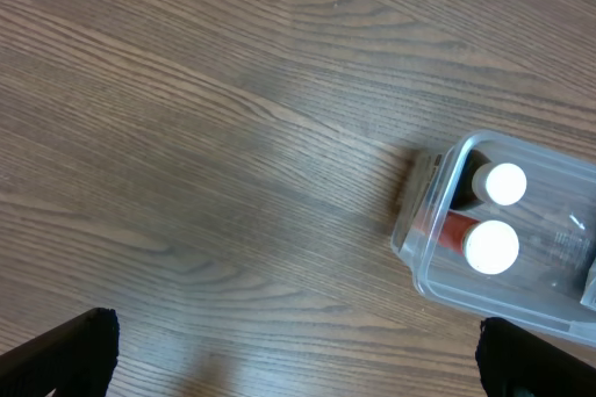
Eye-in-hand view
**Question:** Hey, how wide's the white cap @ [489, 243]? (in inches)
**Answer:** 1.4 inches

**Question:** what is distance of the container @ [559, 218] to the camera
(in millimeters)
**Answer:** 390 millimeters

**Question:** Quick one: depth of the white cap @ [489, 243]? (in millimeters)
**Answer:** 234 millimeters

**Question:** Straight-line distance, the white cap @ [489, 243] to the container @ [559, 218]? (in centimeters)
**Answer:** 21.8 centimeters

